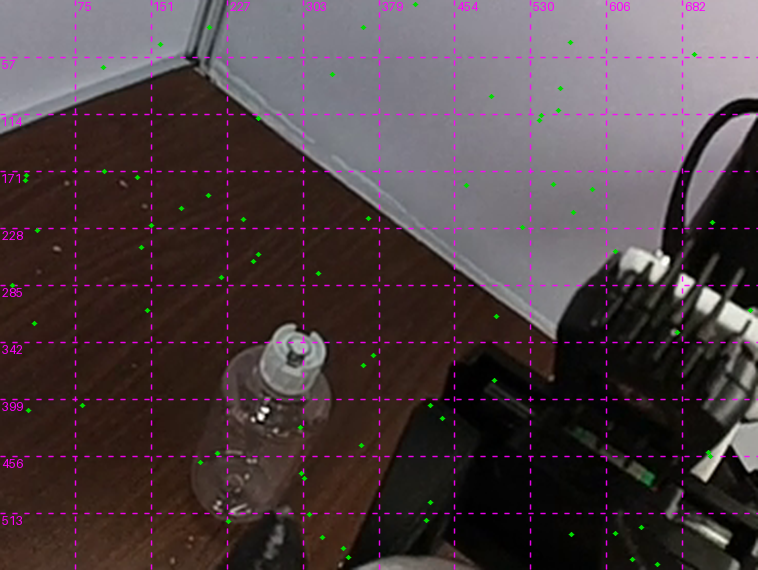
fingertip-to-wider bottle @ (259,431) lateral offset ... left: 11.0 cm
